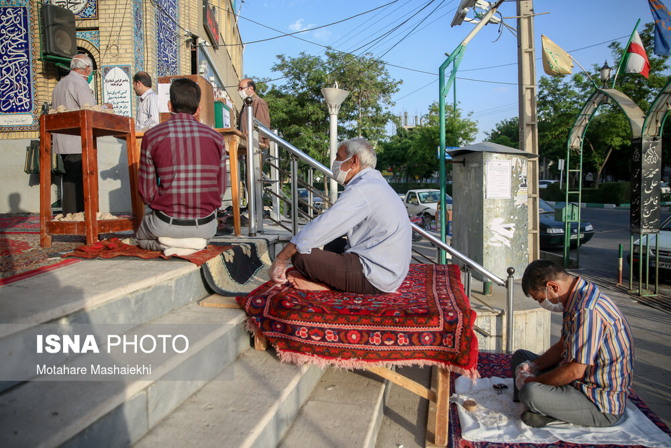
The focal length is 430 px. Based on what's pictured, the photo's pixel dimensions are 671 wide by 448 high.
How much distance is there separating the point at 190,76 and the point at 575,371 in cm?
555

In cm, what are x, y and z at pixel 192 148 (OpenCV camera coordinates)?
(-102, -54, 304)

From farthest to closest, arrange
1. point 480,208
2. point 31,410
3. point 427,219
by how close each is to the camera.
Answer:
point 427,219
point 480,208
point 31,410

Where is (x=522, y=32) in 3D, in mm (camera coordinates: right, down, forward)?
(3206, -3281, 7344)

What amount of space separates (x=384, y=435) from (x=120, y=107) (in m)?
7.43

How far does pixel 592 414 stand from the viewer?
2621 millimetres

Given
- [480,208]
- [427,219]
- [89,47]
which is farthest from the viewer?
[427,219]

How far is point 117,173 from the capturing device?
282 inches

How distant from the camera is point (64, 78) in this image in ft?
14.1

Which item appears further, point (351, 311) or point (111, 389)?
point (351, 311)

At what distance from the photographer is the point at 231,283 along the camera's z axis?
3.21 metres

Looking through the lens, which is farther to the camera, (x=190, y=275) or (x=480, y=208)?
(x=480, y=208)

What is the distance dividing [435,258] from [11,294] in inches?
351

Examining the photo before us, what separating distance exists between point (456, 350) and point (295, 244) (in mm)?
1158

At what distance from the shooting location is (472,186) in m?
5.59

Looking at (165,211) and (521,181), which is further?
(521,181)

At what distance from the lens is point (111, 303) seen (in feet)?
7.07

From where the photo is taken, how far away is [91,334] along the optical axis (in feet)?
6.61

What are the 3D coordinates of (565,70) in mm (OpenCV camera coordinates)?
(4300, -2862, 8008)

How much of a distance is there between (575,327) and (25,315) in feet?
9.31

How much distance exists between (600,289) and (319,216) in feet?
23.4

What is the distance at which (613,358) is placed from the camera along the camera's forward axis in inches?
99.6

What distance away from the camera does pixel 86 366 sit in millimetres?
1865
